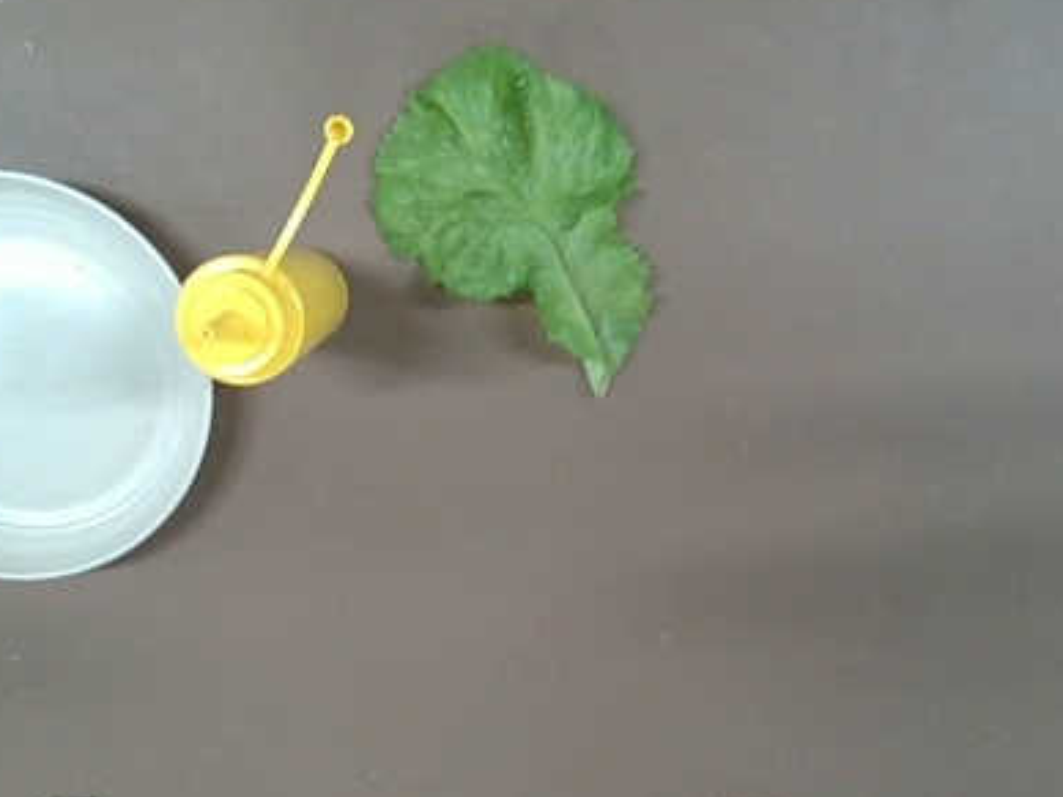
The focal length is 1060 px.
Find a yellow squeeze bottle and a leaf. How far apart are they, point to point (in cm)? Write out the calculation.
Yellow squeeze bottle: pixel (256, 310), depth ≈ 37.7 cm
Leaf: pixel (505, 168), depth ≈ 49.6 cm
Gap in the image plane ≈ 12.2 cm
Depth gap = 49.6 − 37.7 = 11.9 cm
Total distance = √(gap in the image plane² + depth gap²) = √(12.2² + 11.9²) = 17.0 cm
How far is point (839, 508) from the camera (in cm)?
54.7
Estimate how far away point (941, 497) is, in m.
0.546
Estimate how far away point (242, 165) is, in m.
0.511
